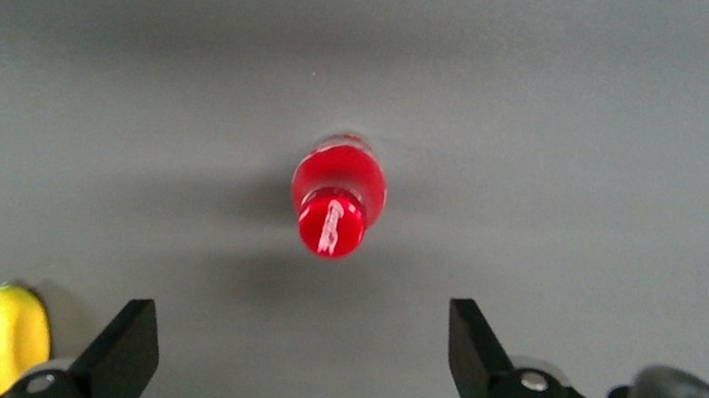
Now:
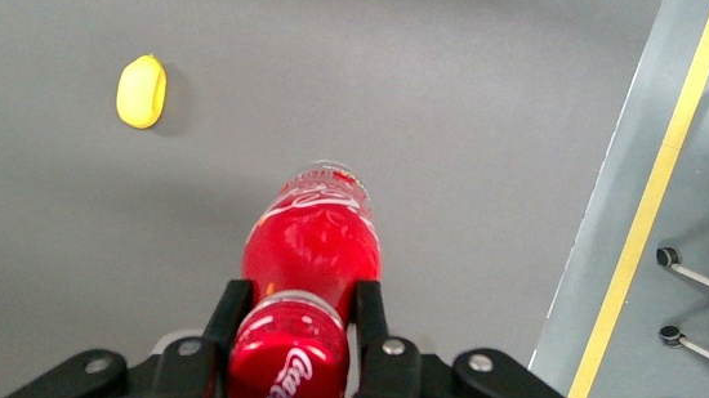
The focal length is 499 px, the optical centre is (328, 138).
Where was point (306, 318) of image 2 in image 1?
moved
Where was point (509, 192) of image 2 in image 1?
[627, 343]
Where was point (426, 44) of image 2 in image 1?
[421, 148]
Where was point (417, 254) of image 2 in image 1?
out of view
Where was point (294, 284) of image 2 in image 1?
moved
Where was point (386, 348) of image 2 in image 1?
on the gripper
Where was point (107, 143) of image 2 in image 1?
out of view
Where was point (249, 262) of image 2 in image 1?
moved
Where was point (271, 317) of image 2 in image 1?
moved
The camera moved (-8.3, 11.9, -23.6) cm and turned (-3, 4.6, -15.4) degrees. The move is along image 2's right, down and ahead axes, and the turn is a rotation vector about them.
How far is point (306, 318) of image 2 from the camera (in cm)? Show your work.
Match in image 1: it moved, so can't triangulate
Depth ≈ 11.1 cm
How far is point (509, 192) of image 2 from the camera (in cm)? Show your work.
Match in image 1: (627, 343)
Lens distortion: small
Corrected for the turn = (627, 343) rotated by (3, -4.6, 15.4) degrees = (513, 368)
Shift in y = 368 − 192 = 176 px
Pixels from centre = 368 − 138 = 230 px
Depth = (focal length × move down − pixels from centre × move ahead) ÷ shift = (499 × 11.9 − 230 × (-23.6)) ÷ 176 = (5938.1 − (-5428)) ÷ 176 = 11366.1 ÷ 176 = 64.6 cm
